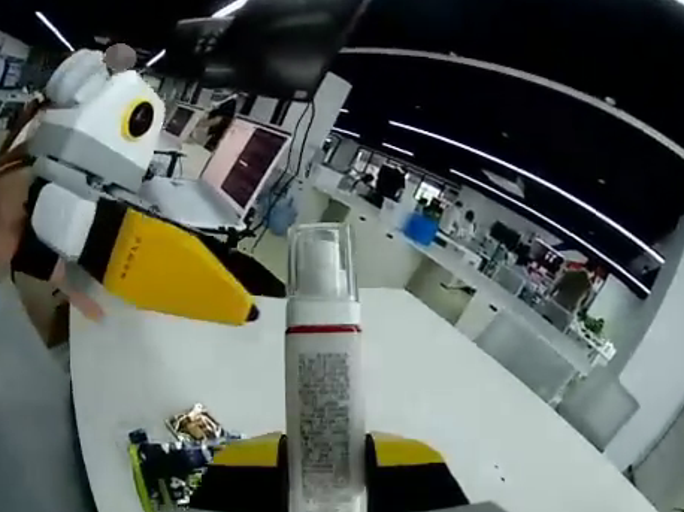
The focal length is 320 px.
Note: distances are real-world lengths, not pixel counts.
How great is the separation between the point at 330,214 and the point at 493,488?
3850 mm

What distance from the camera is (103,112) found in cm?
11.5

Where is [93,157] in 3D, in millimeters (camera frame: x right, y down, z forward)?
(-126, -56, 120)

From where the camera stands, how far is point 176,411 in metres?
0.33

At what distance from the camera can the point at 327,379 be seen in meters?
0.10

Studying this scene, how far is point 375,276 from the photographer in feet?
9.53

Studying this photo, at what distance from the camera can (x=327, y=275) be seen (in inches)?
4.37

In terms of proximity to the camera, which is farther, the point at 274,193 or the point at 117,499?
the point at 274,193

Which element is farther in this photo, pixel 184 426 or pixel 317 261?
pixel 184 426

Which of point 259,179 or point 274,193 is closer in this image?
point 259,179

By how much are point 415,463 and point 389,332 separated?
0.78 m

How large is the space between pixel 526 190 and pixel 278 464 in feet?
20.09

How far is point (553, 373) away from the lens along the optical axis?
92.9cm

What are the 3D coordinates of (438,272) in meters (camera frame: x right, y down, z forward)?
(1.047, 0.162, 3.320)

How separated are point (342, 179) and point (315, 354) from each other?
411.3 centimetres

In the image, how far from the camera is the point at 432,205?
5.62 meters

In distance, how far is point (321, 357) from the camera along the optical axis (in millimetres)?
100
